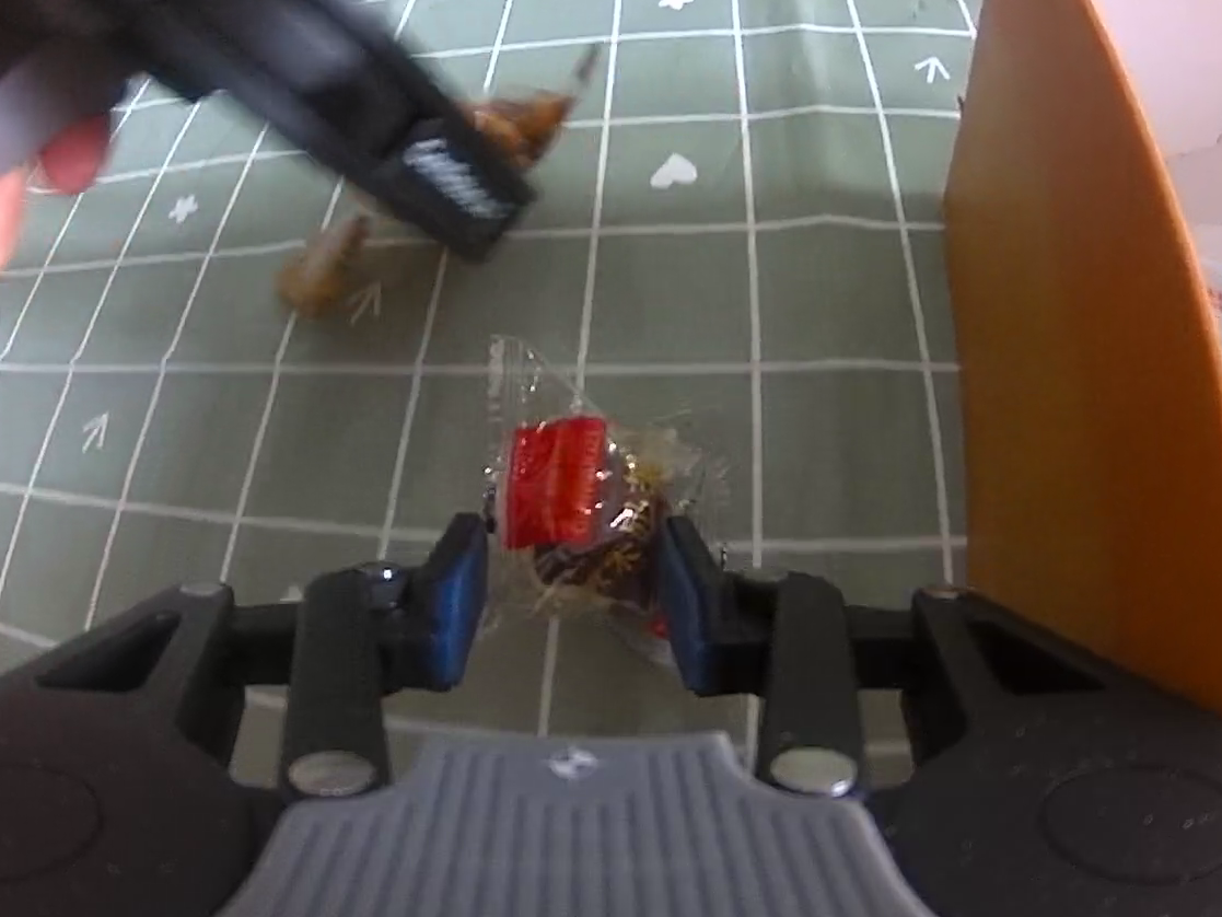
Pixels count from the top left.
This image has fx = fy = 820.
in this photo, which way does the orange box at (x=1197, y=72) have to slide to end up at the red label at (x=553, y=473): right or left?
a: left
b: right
a
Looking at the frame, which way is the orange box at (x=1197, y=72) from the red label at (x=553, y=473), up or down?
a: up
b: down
a
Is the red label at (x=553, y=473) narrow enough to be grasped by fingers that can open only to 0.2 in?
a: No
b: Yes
a
